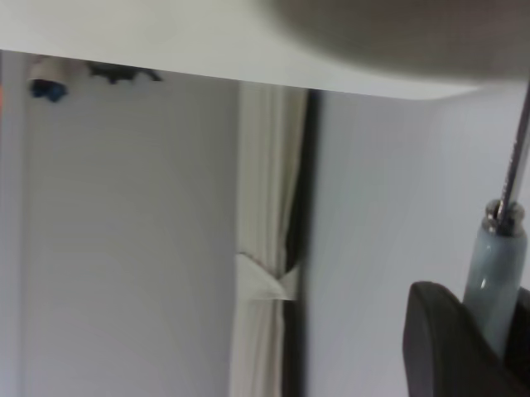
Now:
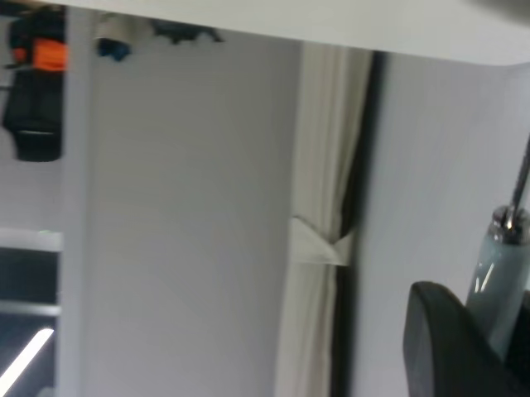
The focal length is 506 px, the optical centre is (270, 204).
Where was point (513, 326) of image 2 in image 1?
on the gripper
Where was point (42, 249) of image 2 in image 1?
out of view
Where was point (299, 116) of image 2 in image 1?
[240, 153]
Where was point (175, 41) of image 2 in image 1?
[112, 81]
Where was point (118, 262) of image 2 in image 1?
[55, 310]
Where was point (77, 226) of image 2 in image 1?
[11, 273]
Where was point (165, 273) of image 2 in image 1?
[107, 318]
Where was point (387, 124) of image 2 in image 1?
[326, 159]
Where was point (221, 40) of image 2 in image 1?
[160, 79]
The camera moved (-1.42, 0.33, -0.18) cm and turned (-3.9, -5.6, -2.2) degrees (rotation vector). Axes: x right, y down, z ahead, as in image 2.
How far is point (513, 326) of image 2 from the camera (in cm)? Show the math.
In image 1: it moves with the camera, so can't triangulate
Estimated depth ≈ 11.2 cm
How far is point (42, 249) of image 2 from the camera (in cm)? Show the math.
In image 1: out of view, so can't triangulate
Estimated depth ≈ 383.8 cm
